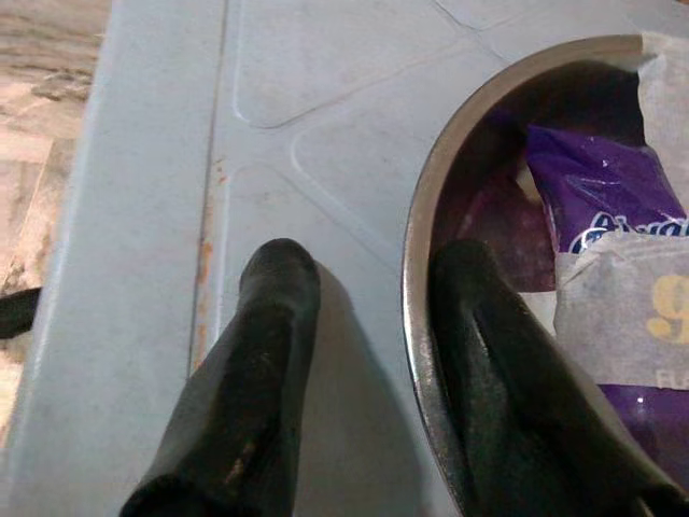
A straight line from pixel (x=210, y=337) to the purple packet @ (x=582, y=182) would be 10.6 cm long.
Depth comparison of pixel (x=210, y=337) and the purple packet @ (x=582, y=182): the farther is the purple packet @ (x=582, y=182).
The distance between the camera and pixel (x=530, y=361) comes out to 6.2 cm.
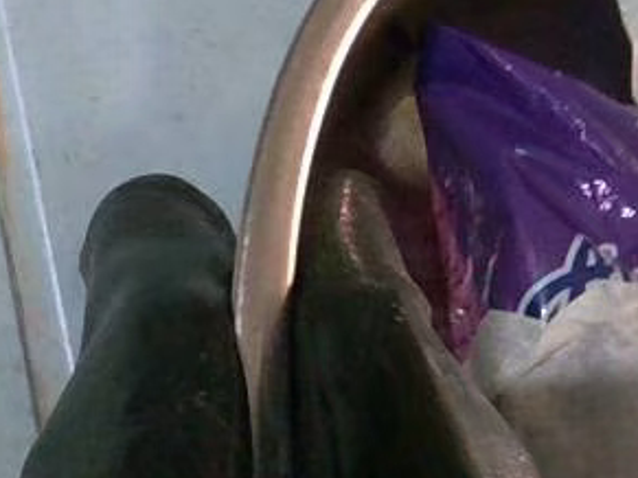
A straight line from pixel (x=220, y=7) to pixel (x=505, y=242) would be 5.9 cm long.
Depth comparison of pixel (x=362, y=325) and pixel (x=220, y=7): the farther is pixel (x=220, y=7).
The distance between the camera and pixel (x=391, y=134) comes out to 11.9 cm.
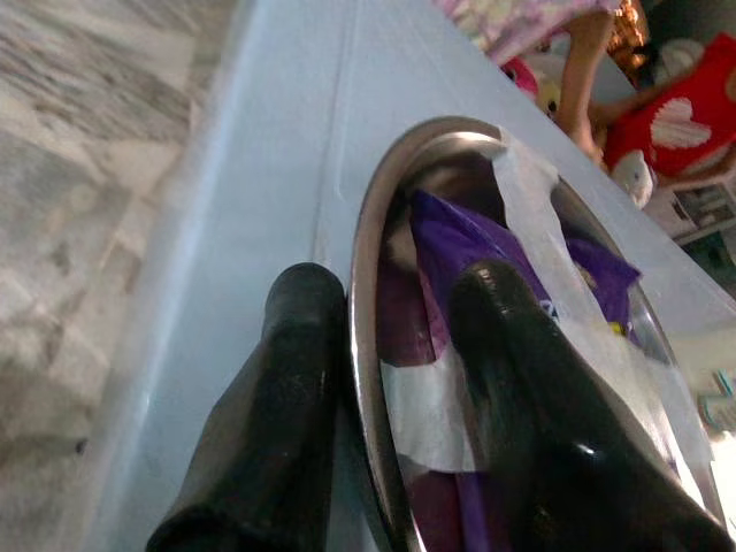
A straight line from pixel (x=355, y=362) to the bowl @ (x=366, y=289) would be 1.9 cm long.
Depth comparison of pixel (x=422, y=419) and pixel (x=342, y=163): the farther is pixel (x=342, y=163).
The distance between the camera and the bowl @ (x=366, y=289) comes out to 9.6 cm.
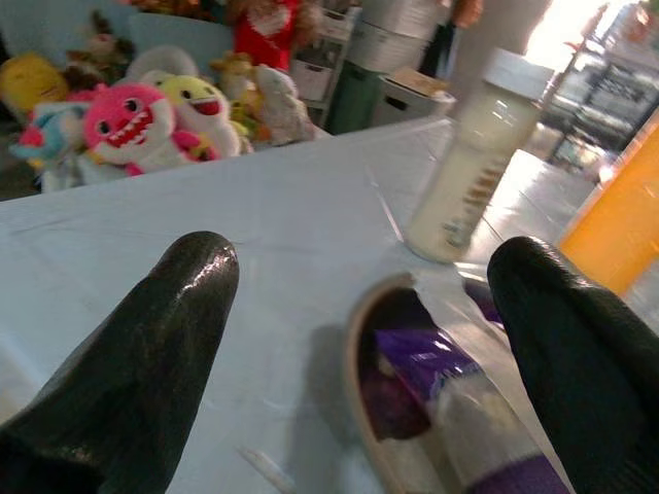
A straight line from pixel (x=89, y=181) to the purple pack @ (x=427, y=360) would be 72.4 cm long.
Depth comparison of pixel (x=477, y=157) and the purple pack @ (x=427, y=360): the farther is pixel (x=477, y=157).
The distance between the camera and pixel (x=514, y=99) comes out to 23.2 cm.
